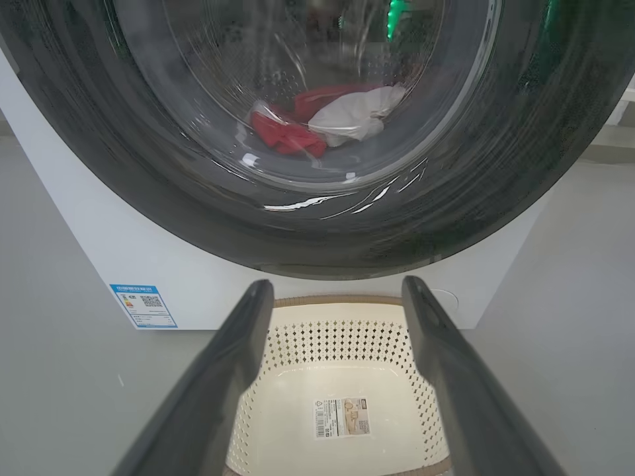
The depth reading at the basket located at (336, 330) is nineteen inches.
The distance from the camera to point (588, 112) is nine inches.
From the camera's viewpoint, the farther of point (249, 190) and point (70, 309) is point (70, 309).
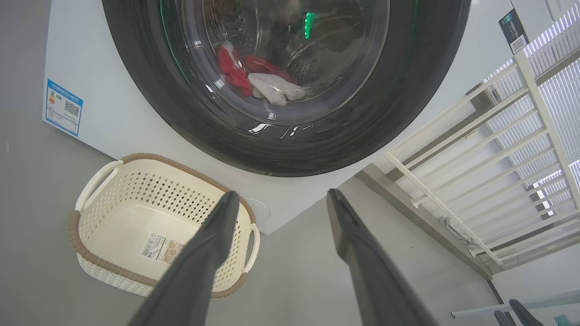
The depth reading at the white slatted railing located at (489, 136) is forty-seven inches.
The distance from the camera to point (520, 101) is forty-two inches.
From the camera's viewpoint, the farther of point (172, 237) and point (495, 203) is point (495, 203).
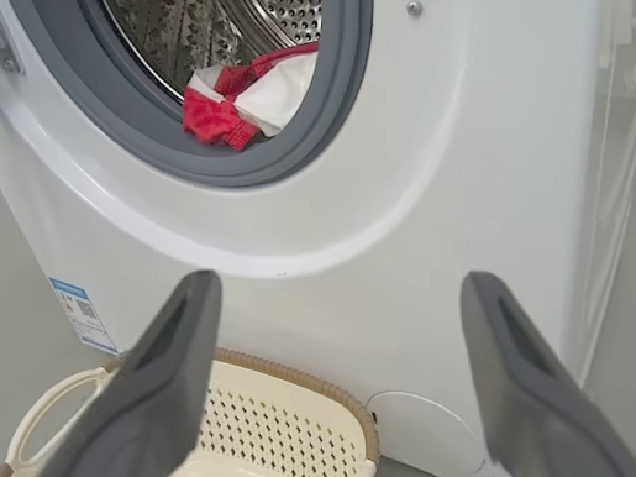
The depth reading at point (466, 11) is twelve inches.
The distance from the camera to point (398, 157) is fifteen inches.
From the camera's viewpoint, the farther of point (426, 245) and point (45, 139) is point (45, 139).
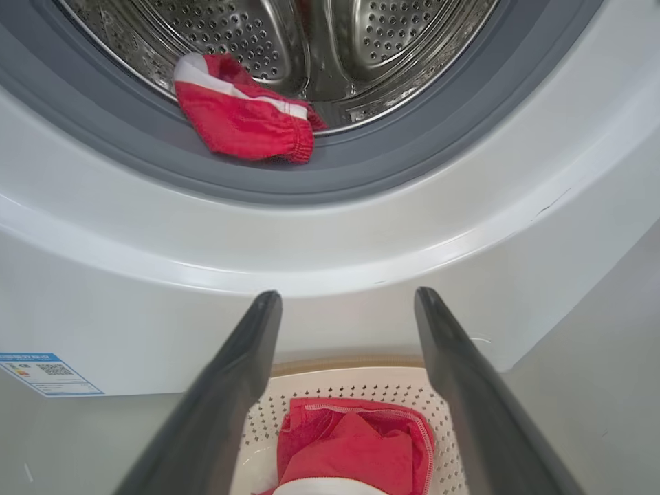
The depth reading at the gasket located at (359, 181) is nine inches.
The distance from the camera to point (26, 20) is seven inches.
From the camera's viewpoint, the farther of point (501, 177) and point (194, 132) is point (194, 132).
